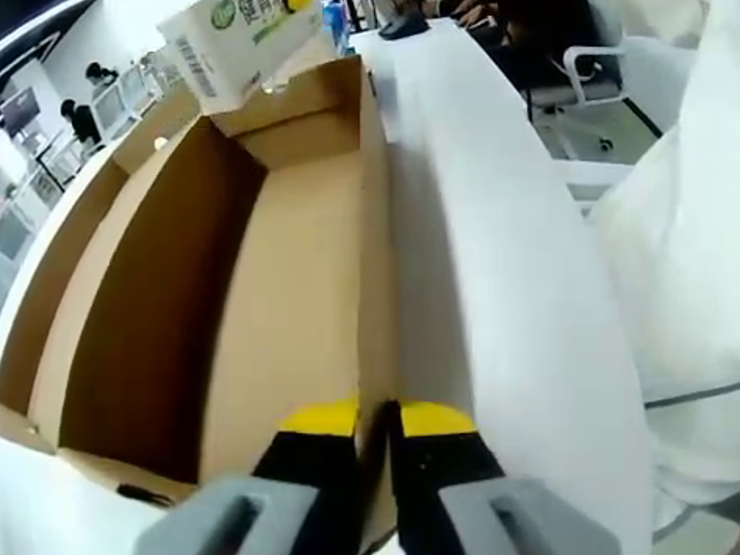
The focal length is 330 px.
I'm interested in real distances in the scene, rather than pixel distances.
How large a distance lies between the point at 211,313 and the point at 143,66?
4123 mm

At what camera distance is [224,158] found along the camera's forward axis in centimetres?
26.8

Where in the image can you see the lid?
(374, 268)

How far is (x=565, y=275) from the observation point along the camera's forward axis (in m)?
0.180

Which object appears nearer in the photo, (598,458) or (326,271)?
(598,458)

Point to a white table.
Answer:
[502, 283]

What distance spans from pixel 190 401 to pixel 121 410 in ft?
0.180

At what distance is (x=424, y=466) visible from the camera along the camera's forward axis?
7.0 cm

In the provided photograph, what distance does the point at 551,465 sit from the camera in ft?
0.417

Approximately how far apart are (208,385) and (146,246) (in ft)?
0.331

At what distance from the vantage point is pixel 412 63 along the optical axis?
0.400 metres

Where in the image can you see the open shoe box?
(144, 300)

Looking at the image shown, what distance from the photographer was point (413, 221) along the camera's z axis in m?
0.235

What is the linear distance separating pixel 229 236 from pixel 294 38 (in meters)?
0.173

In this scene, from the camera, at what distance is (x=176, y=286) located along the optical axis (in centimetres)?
20.2

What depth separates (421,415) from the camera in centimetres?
9.3

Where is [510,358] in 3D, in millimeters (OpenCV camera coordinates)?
(76, 45, 165)

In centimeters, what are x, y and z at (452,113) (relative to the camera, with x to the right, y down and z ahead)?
(8.6, -16.8, 30.2)

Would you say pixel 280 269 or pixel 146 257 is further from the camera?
pixel 280 269

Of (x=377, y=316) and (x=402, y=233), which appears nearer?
(x=377, y=316)
